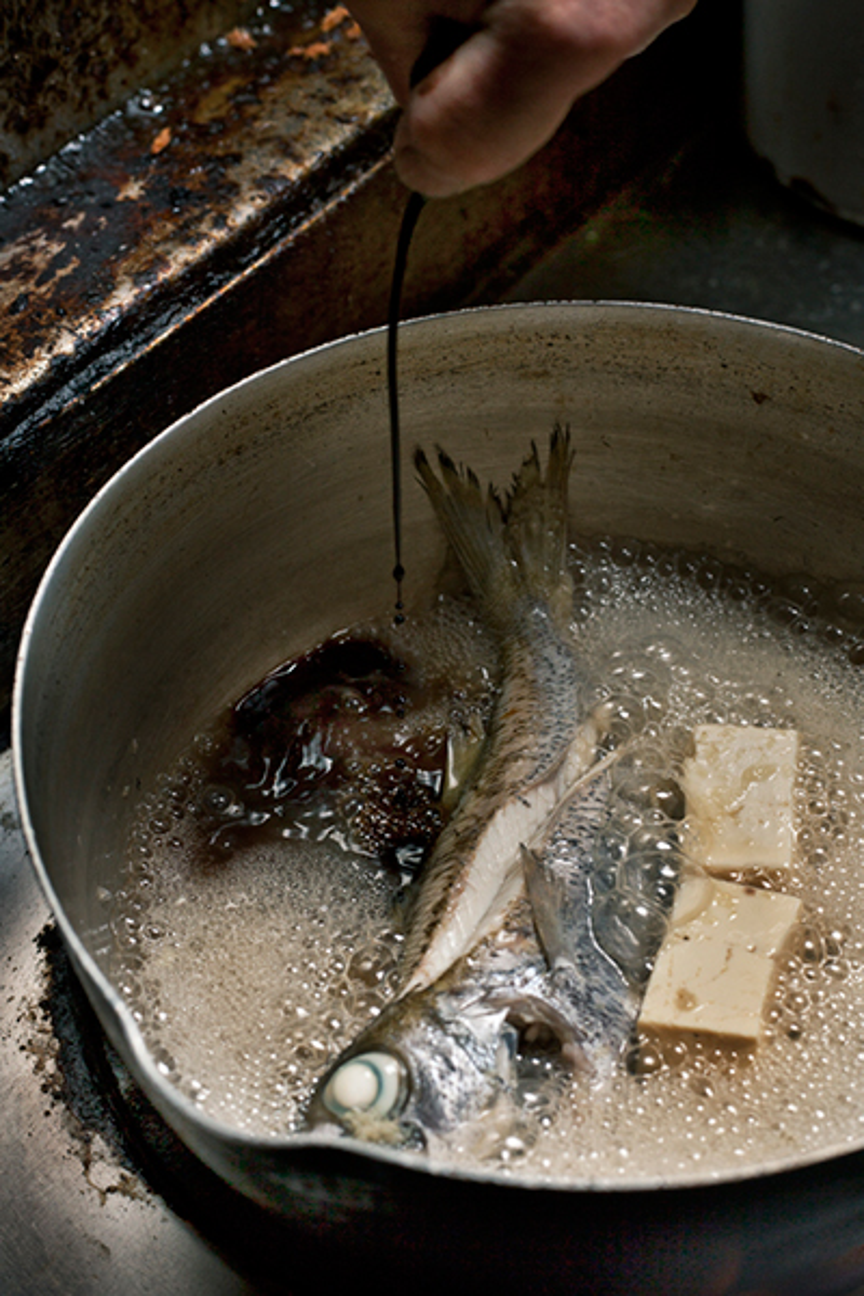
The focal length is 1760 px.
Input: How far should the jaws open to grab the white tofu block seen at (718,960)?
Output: Edge to edge, the white tofu block seen at (718,960) spans 3.1 cm.
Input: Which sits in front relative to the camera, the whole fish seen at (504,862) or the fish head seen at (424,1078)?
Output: In the depth comparison of the whole fish seen at (504,862) and the fish head seen at (424,1078), the closer one is the fish head.
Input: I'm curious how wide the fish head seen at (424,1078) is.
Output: Width-wise, the fish head seen at (424,1078) comes in at 4.9 cm.
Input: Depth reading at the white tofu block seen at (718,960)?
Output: In this image, the depth of the white tofu block seen at (718,960) is roughly 47.0 cm.
